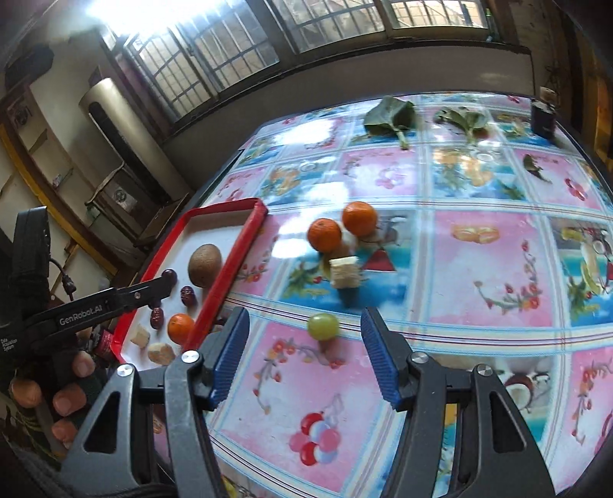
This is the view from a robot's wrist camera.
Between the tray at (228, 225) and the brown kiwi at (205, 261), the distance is 109 mm.
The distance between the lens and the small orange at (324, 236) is 231 mm.
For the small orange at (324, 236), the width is 34 mm.
